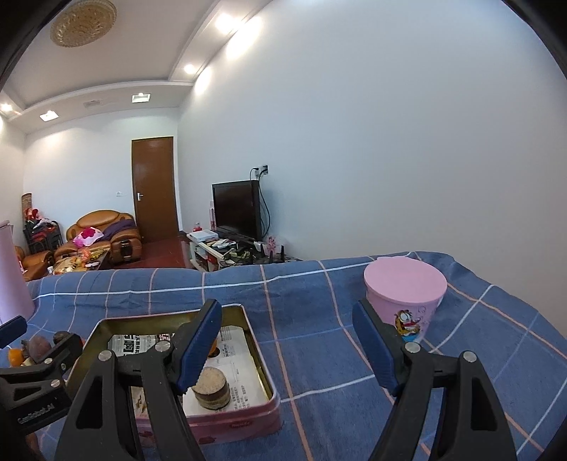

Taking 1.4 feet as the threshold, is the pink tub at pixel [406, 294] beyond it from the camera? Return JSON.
{"answer": false}
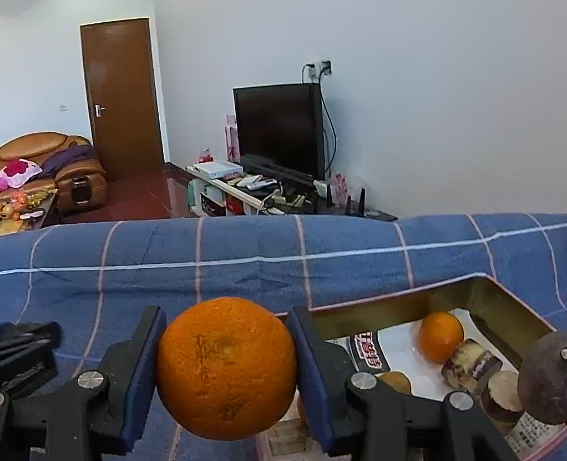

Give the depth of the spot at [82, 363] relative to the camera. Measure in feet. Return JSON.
{"answer_ft": 0.7}
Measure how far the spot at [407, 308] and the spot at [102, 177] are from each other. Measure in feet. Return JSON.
{"answer_ft": 10.5}
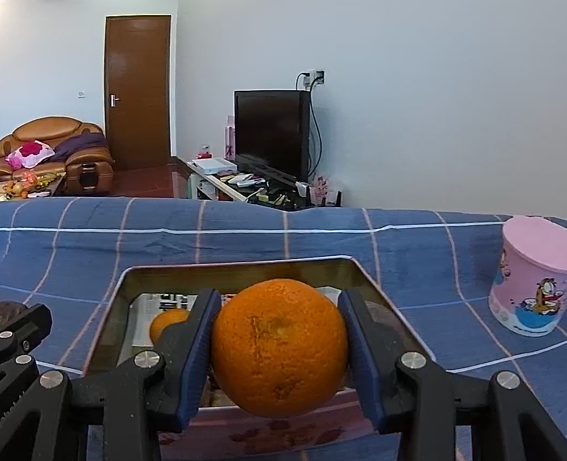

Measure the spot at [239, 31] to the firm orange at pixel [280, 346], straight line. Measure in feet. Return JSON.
{"answer_ft": 8.7}
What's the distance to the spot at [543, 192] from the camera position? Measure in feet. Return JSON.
{"answer_ft": 2.5}
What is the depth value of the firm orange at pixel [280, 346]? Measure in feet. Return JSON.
{"answer_ft": 0.3}
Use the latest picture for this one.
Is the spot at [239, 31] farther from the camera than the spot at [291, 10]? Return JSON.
{"answer": true}
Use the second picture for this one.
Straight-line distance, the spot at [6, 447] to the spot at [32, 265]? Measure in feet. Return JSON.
{"answer_ft": 1.0}
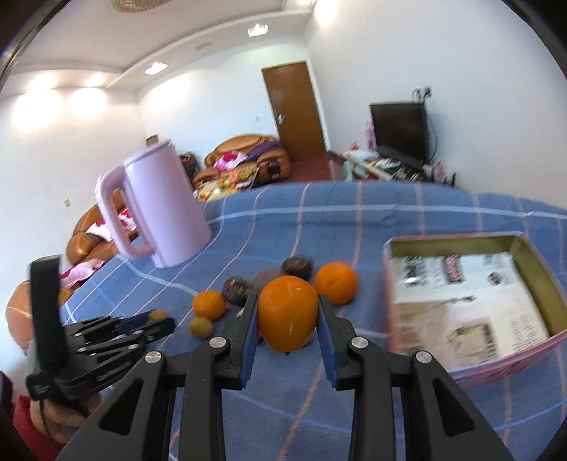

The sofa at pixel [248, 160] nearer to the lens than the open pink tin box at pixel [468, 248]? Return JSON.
{"answer": false}
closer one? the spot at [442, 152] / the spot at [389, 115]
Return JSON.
{"answer": "spot at [442, 152]"}
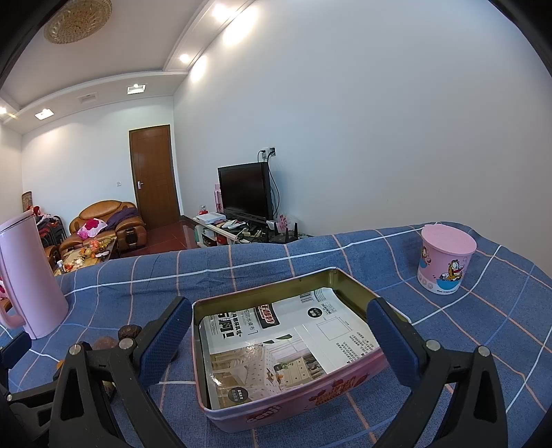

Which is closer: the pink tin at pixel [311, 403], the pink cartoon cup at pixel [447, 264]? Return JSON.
{"answer": "pink tin"}
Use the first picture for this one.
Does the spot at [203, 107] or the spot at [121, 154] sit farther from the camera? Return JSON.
{"answer": "spot at [121, 154]"}
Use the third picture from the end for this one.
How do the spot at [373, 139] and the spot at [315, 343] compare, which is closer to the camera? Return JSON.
{"answer": "spot at [315, 343]"}
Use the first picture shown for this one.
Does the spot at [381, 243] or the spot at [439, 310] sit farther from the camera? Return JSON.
{"answer": "spot at [381, 243]"}
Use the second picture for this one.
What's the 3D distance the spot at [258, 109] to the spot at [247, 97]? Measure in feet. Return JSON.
{"answer_ft": 0.4}
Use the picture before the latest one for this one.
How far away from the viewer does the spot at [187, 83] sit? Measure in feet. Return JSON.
{"answer_ft": 10.1}
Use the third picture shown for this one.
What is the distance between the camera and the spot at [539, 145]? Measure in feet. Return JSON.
{"answer_ft": 2.4}
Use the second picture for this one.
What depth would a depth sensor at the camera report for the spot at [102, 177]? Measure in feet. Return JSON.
{"answer_ft": 9.3}
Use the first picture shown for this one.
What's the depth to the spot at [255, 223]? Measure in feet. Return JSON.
{"answer_ft": 5.1}
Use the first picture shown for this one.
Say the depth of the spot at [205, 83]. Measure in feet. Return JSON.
{"answer_ft": 7.5}
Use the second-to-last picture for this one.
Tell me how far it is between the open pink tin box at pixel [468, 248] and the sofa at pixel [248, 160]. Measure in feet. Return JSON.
{"answer_ft": 11.4}
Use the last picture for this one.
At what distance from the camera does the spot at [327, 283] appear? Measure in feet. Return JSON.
{"answer_ft": 1.0}
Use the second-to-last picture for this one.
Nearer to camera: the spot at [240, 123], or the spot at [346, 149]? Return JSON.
{"answer": "spot at [346, 149]"}
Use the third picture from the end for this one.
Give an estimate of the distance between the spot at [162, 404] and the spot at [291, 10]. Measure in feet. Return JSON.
{"answer_ft": 6.7}
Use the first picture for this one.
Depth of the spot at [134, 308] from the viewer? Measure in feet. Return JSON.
{"answer_ft": 0.9}
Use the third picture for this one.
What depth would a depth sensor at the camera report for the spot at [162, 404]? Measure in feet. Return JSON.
{"answer_ft": 0.2}
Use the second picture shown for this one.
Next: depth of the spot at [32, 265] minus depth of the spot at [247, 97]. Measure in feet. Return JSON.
{"answer_ft": -5.2}
